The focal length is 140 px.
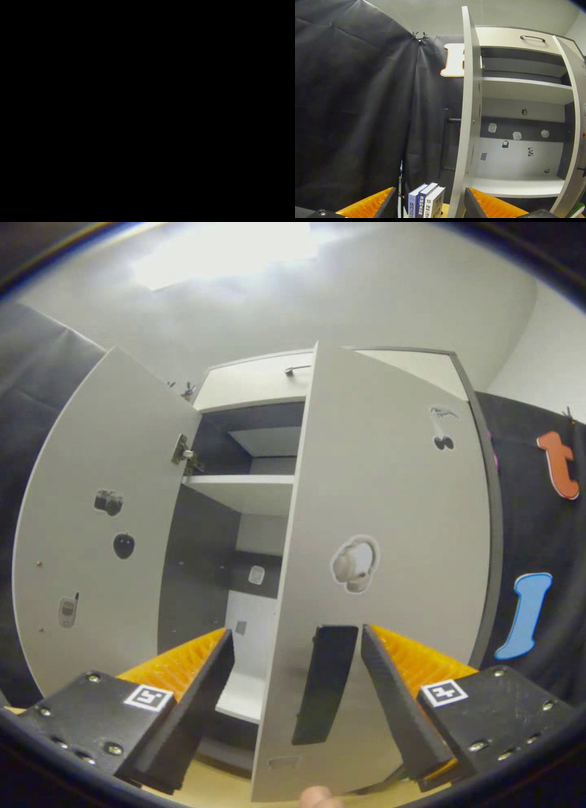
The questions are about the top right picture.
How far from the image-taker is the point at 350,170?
41.9 centimetres

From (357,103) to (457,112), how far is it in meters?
0.539

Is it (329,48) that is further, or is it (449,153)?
(449,153)

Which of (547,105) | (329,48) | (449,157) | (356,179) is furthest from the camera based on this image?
(449,157)

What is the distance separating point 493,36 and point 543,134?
1.836 feet

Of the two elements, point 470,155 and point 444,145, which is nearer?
point 470,155

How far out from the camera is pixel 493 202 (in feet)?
0.305

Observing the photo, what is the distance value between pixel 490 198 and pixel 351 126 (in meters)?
0.542

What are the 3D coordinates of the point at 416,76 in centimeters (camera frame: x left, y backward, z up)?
(15.1, -90.7, 24.7)

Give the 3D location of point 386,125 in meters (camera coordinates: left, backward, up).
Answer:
(0.265, -0.655, -0.090)

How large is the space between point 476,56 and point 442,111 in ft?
1.934

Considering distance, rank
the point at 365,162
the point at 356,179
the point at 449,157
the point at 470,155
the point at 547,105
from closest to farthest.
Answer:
1. the point at 470,155
2. the point at 356,179
3. the point at 365,162
4. the point at 547,105
5. the point at 449,157

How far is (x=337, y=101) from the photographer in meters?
0.424

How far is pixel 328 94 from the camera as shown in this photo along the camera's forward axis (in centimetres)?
38.8

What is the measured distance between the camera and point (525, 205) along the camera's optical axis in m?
0.447

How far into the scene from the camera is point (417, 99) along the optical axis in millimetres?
854

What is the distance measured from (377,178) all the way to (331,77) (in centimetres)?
55.1

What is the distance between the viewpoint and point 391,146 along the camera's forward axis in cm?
66.8

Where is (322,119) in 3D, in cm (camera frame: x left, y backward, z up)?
(40.4, -36.0, -2.4)

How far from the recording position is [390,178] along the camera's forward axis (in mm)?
632

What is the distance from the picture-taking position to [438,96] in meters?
0.866

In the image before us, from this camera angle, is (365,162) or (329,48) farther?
(365,162)

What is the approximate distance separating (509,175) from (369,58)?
92.4cm
